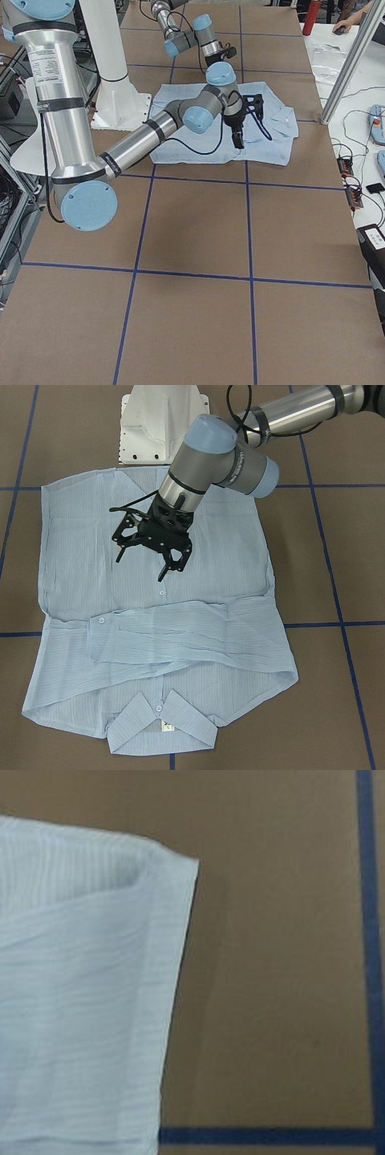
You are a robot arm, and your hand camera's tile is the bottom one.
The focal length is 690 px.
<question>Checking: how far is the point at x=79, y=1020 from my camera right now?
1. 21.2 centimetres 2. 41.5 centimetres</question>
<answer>2</answer>
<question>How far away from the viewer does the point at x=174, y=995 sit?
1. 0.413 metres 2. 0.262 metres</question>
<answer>1</answer>
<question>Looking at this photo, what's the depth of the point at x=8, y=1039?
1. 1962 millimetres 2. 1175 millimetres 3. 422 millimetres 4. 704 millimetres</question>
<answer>3</answer>
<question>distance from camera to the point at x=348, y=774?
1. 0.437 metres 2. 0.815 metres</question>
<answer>1</answer>
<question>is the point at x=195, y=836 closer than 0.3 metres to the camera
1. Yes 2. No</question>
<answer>2</answer>
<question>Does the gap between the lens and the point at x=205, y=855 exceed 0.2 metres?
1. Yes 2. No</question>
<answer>1</answer>
